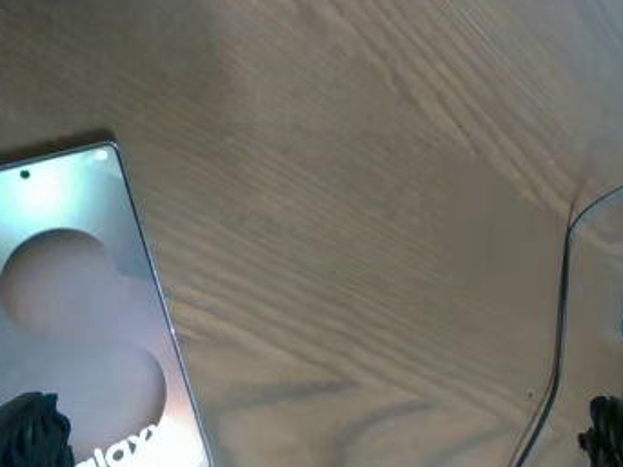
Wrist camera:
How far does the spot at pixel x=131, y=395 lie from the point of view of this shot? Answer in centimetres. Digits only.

26.5

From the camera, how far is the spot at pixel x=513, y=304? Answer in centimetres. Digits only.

47.3

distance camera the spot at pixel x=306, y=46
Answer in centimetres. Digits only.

32.8

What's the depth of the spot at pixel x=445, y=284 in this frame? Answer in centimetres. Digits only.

41.6

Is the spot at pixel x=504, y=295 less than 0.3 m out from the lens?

no

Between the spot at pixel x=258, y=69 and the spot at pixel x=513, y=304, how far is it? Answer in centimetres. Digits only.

29.0

